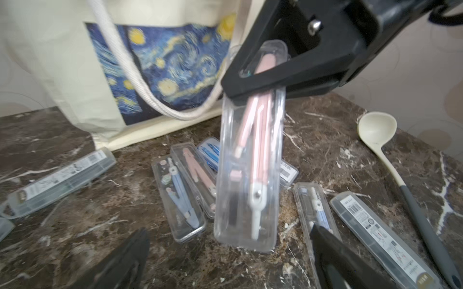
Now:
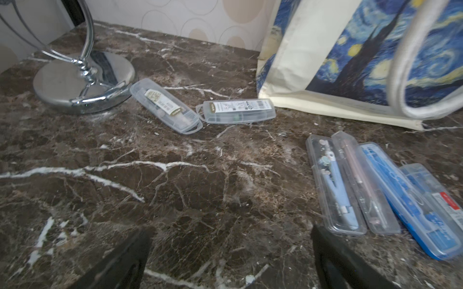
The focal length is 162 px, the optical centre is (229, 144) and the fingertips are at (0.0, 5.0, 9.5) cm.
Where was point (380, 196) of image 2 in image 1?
[216, 181]
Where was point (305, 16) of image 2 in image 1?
[55, 76]
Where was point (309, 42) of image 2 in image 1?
[85, 93]
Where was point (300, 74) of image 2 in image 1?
[107, 117]
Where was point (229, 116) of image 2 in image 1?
[51, 193]
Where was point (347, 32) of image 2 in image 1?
[109, 74]
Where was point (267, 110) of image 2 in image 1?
[102, 160]
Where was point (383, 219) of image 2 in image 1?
[218, 200]
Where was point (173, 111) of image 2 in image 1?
out of view
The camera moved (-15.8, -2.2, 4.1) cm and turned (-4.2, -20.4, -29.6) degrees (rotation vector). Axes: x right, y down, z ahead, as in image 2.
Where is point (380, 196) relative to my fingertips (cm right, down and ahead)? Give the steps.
Same point in image 1: (216, 181)
Lens distortion: small
Without the rotation = (216, 181) rotated by (4.2, 20.4, 29.6) degrees = (258, 173)
Shift in x = 258 - 380 = -122 px
Pixels from centre = 258 - 229 = 29 px
Depth = (focal length * move right - pixels from centre * move ahead) / shift = (162 * (-15.8) - 29 * 4.1) / (-122) = (-2559.6 - 118.9) / (-122) = -2678.5 / (-122) = 22.0 cm
Right of the camera ≈ 20.6 cm
Down from the camera ≈ 6.7 cm
From the fingertips = (right, down, depth) - fingertips = (20.6, 6.7, 22.0) - (0.0, 5.0, 9.5) = (20.6, 1.7, 12.5) cm
If I closed now, would that point be between the fingertips? no
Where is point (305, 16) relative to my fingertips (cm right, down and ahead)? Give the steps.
Same point in image 1: (55, 76)
Lens distortion: small
Without the rotation = (55, 76) rotated by (4.2, 20.4, 29.6) degrees = (186, 26)
Shift in x = 186 - 305 = -119 px
Pixels from centre = 186 - 229 = -43 px
Depth = (focal length * move right - pixels from centre * move ahead) / shift = (162 * (-15.8) - (-43) * 4.1) / (-119) = (-2559.6 - (-176.3)) / (-119) = -2383.3 / (-119) = 20.0 cm
Right of the camera ≈ 9.5 cm
Down from the camera ≈ -14.8 cm
From the fingertips = (right, down, depth) - fingertips = (9.5, -14.8, 20.0) - (0.0, 5.0, 9.5) = (9.5, -19.8, 10.5) cm
If I closed now, would that point be between the fingertips? no
